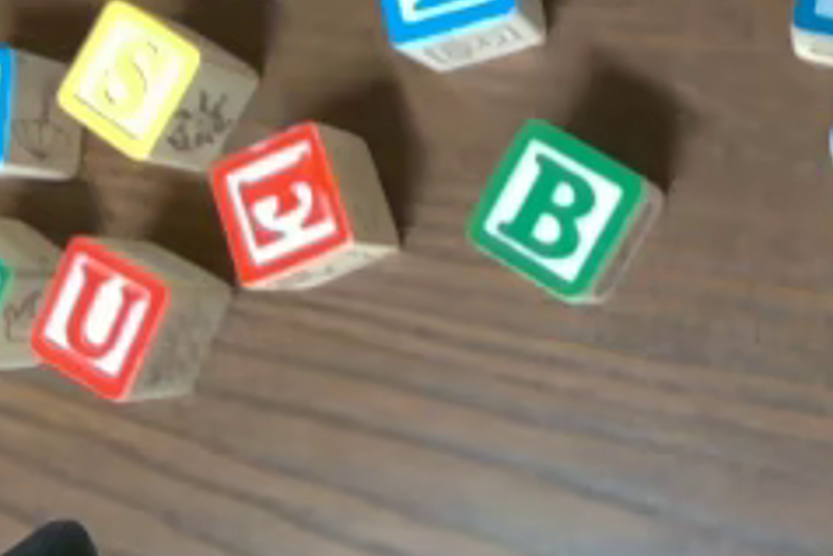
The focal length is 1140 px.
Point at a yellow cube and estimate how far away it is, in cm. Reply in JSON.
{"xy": [159, 89], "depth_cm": 26.8}
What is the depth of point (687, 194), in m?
0.26
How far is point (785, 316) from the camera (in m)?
0.25
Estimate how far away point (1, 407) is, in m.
0.31
